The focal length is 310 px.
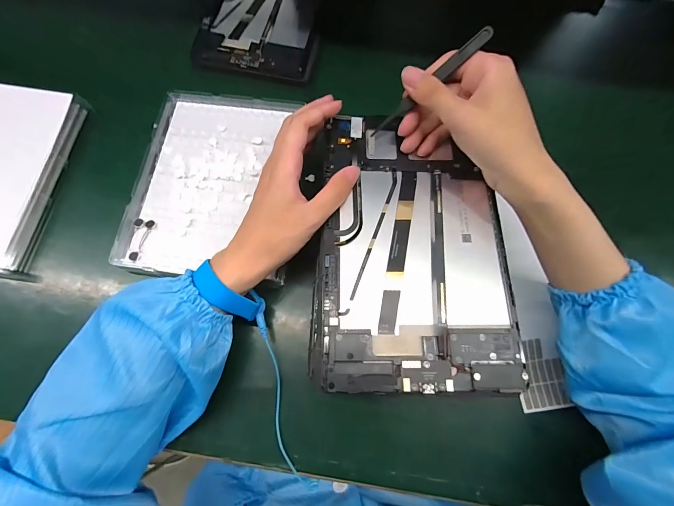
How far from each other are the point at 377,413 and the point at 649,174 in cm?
80.6

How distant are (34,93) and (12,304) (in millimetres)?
340

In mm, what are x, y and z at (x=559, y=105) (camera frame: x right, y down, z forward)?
(597, -396, 842)

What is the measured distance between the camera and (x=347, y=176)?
258 millimetres

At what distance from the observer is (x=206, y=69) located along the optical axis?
412 millimetres

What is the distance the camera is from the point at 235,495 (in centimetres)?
38.5

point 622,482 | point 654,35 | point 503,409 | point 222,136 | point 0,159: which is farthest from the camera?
point 654,35

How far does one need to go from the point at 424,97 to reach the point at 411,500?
0.48m

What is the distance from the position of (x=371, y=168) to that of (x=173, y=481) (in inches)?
29.02

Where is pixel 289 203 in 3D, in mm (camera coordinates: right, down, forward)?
(-37, -38, 243)

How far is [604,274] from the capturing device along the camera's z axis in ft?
0.75

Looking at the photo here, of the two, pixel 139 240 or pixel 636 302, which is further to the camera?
pixel 139 240

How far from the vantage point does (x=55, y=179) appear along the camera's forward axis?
1.136 feet

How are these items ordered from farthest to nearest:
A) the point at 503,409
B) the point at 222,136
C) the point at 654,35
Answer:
the point at 654,35
the point at 222,136
the point at 503,409

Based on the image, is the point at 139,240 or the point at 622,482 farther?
the point at 139,240

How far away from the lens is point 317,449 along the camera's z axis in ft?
0.93

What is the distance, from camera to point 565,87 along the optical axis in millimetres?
812

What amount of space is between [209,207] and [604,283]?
0.35 meters

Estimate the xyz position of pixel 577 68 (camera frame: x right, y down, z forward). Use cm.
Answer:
(59.3, -45.5, 77.5)

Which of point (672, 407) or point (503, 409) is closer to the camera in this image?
point (672, 407)

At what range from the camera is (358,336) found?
0.754 feet

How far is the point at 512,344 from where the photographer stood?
0.760 ft

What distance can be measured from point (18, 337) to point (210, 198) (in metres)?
0.23
